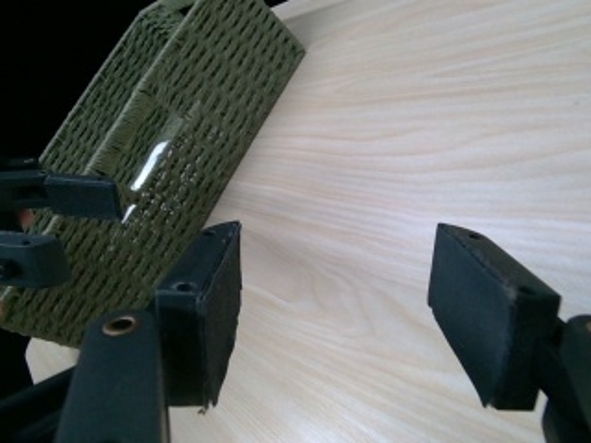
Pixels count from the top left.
(1) Which is nearer in depth, the spot at column 529, row 383 or the spot at column 446, row 43?
Solution: spot at column 529, row 383
(2) camera to the spot at column 327, row 213 distance pls
[inches]
Solution: 11.8
(3) What depth would a depth sensor at the camera report for the spot at column 532, row 95 (inches)?
Solution: 9.2
(4) The spot at column 429, row 349: more than 3 in from the lens or not?
Solution: Yes.
